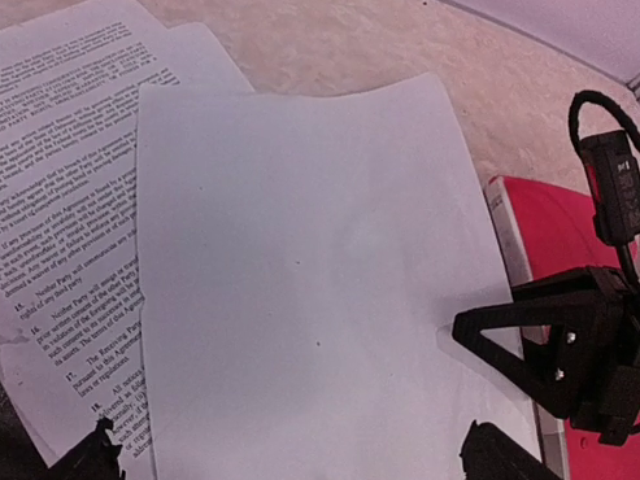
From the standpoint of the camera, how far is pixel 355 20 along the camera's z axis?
369 millimetres

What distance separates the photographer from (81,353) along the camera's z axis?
180 millimetres

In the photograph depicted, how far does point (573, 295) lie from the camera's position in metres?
0.199

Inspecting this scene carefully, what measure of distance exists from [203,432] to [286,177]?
152mm

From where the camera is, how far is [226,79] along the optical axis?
0.286 meters

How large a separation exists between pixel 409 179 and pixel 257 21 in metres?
0.166

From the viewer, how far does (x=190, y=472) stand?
181mm

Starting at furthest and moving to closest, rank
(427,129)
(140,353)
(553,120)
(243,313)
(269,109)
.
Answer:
(553,120)
(427,129)
(269,109)
(243,313)
(140,353)

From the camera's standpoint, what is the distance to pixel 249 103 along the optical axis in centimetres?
28.5

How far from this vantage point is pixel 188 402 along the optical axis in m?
0.194

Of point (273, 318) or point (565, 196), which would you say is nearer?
point (273, 318)

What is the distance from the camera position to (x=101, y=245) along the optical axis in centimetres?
20.7

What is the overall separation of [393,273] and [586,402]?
5.28 inches

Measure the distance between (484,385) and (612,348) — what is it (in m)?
0.096

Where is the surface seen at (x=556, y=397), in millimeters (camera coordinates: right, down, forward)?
(115, 76, 194)

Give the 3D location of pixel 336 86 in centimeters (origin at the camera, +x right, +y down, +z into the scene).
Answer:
(1.3, -11.2, 32.3)

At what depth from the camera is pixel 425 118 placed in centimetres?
34.7

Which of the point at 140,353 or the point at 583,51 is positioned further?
the point at 583,51

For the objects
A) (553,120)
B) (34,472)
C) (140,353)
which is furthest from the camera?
(553,120)

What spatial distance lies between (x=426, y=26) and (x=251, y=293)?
328 millimetres

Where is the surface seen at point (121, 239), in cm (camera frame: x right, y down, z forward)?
(-9.8, 0.0, 21.3)

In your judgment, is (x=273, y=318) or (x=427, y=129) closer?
(x=273, y=318)

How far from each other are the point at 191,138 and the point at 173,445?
169 millimetres
